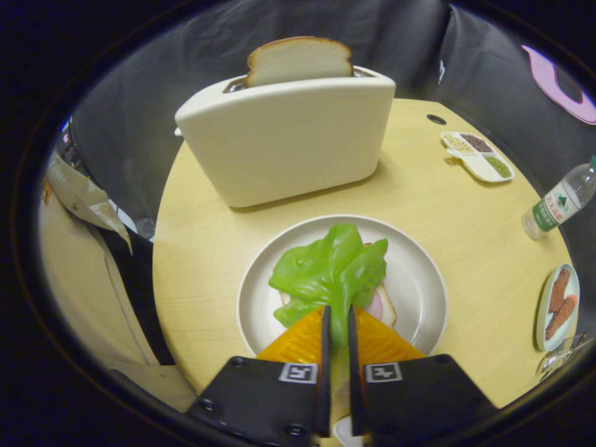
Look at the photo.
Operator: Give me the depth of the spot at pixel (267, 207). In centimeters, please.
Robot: The distance from the camera to the spot at pixel (267, 207) is 26.8 centimeters.
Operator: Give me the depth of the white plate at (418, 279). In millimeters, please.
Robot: The white plate at (418, 279) appears at a camera distance of 176 millimeters.
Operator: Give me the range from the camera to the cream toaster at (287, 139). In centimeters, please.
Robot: The cream toaster at (287, 139) sits 17.4 centimeters from the camera.
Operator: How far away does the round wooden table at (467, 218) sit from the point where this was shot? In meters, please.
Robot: The camera sees the round wooden table at (467, 218) at a depth of 0.219 meters.
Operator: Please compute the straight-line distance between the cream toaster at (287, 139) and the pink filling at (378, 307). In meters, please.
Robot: The real-world distance between the cream toaster at (287, 139) and the pink filling at (378, 307) is approximately 0.193 meters.
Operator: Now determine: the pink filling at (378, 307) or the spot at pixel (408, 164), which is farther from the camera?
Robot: Between the spot at pixel (408, 164) and the pink filling at (378, 307), the one that lies farther from the camera is the spot at pixel (408, 164).
